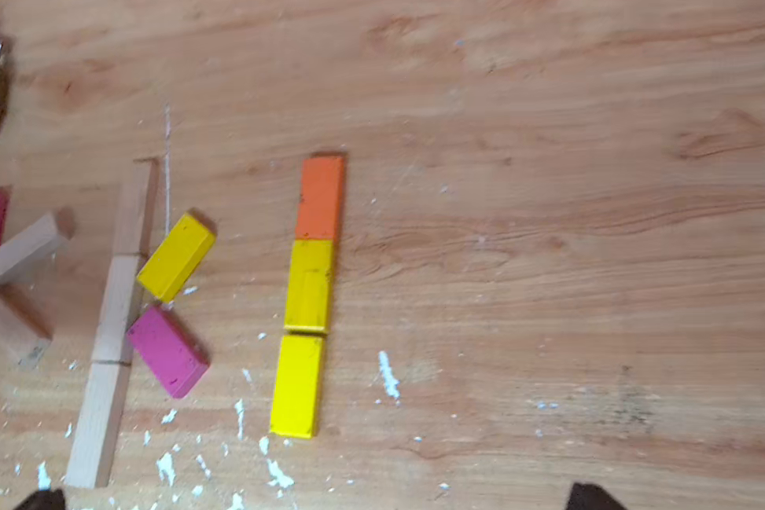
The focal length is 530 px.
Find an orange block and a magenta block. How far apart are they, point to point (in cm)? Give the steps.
Orange block: pixel (326, 166), depth ≈ 39.5 cm
Magenta block: pixel (174, 359), depth ≈ 37.0 cm
Gap across the image ≈ 16.7 cm
Depth gap = 39.5 - 37.0 = 2.5 cm
Distance = √(gap across the image² + depth gap²) = √(16.7² + 2.5²) = 16.9 cm
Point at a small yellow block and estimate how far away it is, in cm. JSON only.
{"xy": [179, 255], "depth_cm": 40.1}
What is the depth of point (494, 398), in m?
0.321
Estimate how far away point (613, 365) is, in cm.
31.0
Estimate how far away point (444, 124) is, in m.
0.397
